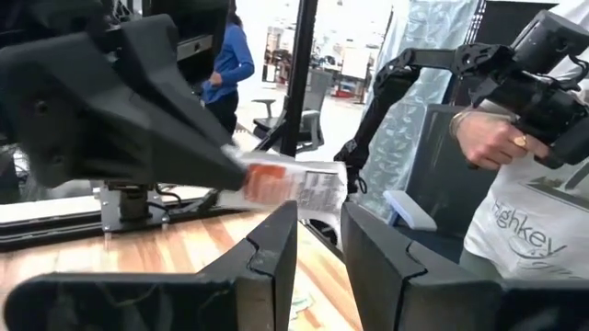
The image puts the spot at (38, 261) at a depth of 51.1 centimeters.
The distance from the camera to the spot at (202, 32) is 19.0 centimeters.
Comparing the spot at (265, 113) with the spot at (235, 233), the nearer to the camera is the spot at (235, 233).
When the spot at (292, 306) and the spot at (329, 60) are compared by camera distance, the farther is the spot at (329, 60).
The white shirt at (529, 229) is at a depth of 61.5 centimeters.
